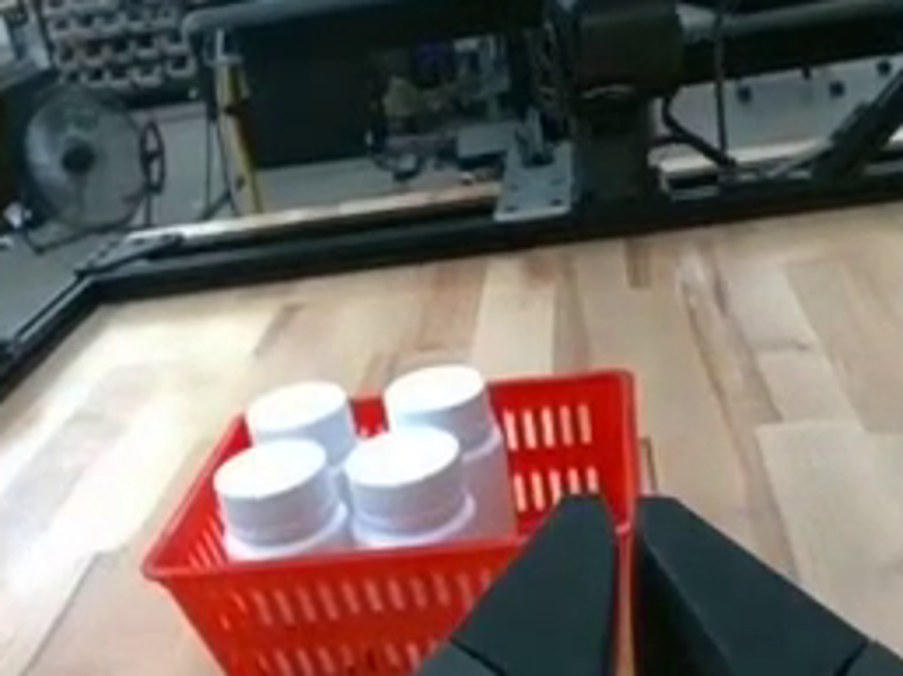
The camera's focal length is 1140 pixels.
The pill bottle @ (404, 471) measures 3.3 cm across.
